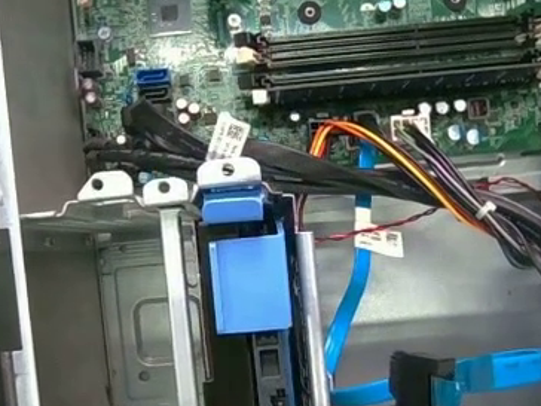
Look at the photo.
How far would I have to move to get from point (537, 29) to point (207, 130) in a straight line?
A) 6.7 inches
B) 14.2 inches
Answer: A
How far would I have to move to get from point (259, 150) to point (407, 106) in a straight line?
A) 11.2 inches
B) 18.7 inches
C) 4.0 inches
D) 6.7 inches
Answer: C
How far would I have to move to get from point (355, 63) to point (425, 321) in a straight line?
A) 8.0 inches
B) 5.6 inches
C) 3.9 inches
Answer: B
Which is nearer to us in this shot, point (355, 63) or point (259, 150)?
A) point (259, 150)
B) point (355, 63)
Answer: A
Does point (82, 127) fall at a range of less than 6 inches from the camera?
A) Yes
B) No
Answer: B
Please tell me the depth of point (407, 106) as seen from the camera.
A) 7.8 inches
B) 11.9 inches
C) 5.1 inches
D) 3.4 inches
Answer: B
